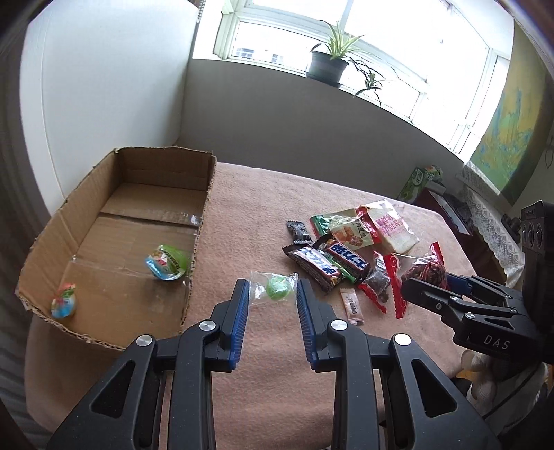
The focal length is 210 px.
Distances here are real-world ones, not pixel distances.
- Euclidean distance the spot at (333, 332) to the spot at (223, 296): 150 mm
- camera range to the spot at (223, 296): 201 mm
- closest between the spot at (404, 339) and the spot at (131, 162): the spot at (404, 339)
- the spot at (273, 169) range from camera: 869 mm
